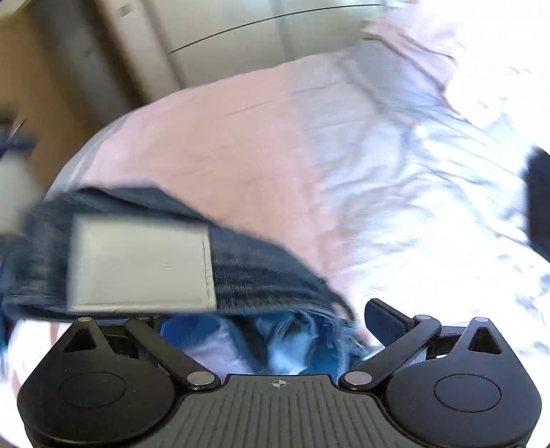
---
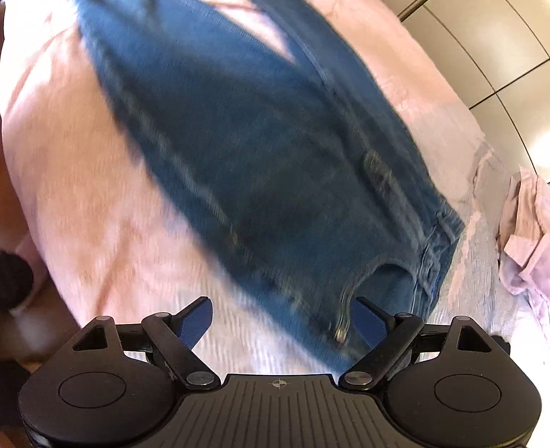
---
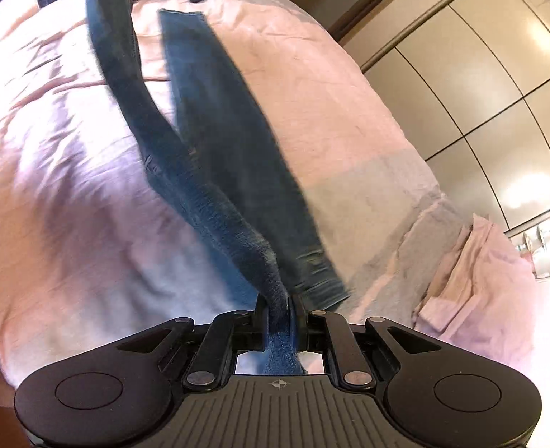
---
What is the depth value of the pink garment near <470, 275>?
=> Roughly 61.1 cm.
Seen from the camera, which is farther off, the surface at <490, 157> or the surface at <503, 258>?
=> The surface at <490, 157> sits farther back.
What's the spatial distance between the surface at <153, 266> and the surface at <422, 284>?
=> Close to 65.7 cm.
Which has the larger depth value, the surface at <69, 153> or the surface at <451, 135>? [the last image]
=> The surface at <451, 135> is the farther one.
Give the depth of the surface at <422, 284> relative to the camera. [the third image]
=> Looks like 63.7 cm.
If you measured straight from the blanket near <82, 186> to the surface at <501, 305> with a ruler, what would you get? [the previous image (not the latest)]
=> It comes to 74.5 cm.
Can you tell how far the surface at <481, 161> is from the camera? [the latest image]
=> The surface at <481, 161> sits about 162.1 cm away.
